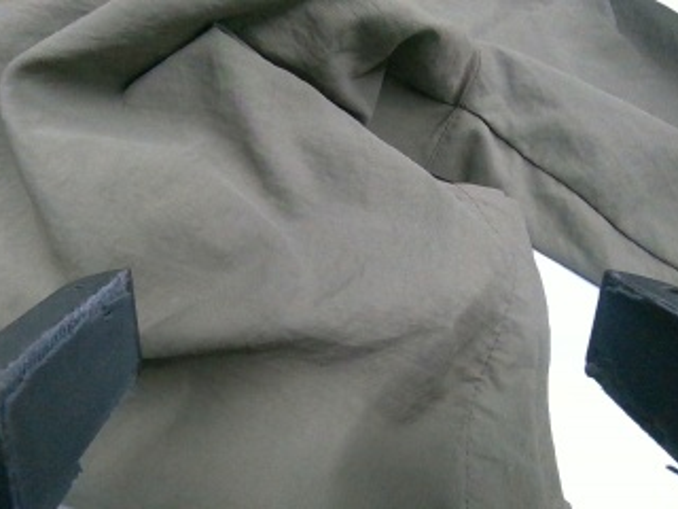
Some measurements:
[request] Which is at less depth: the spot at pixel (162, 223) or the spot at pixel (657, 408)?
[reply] The spot at pixel (657, 408)
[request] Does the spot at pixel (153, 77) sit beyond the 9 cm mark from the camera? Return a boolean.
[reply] True
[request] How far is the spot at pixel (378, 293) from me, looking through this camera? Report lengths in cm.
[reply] 14.1 cm
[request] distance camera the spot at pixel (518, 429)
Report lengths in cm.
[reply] 14.0 cm
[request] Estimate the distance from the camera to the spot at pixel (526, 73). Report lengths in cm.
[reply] 23.9 cm
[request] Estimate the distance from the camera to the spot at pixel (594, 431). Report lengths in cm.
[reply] 15.4 cm
